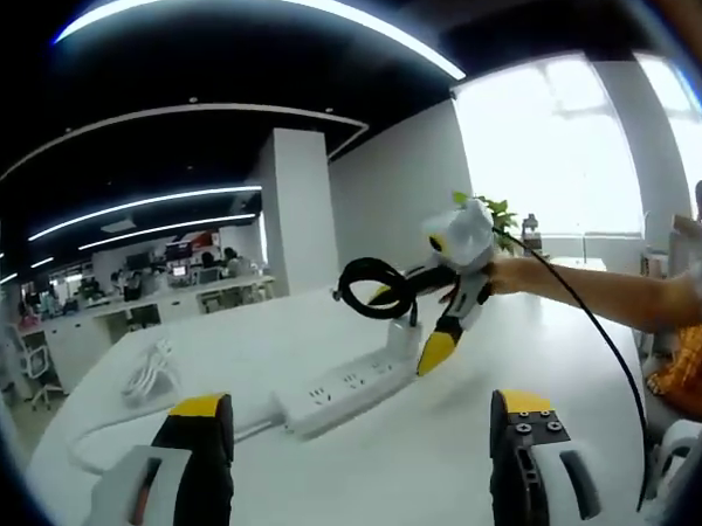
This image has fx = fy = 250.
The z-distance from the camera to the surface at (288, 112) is 2.510 meters.
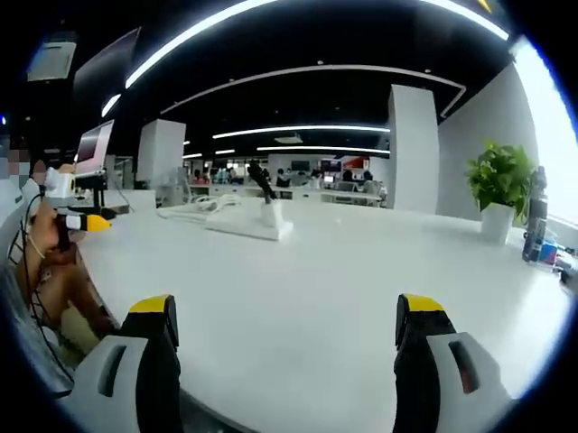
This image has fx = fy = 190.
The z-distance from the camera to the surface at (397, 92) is 2.240 meters.
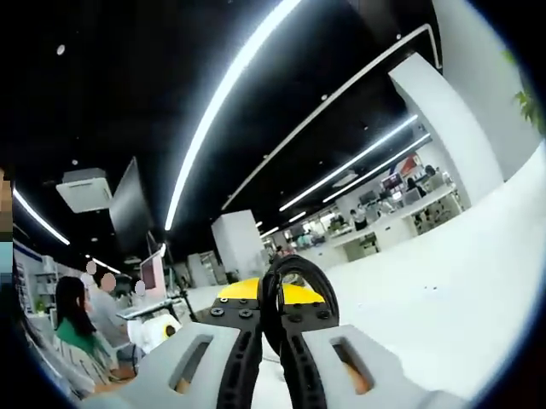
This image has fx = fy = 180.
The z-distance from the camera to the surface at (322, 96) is 2.373 meters.
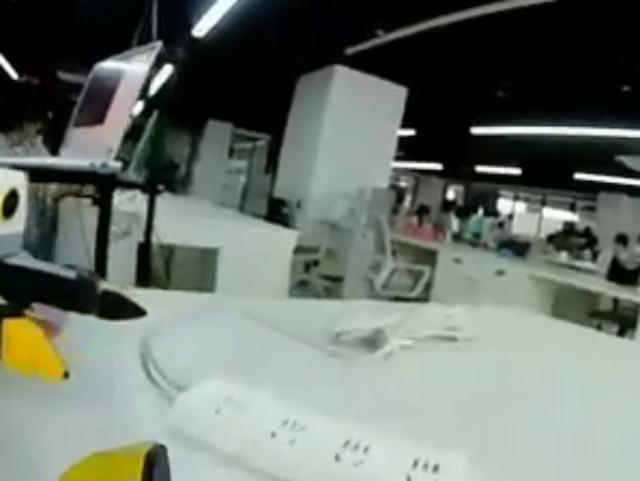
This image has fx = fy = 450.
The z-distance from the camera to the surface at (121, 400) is 0.333 meters.
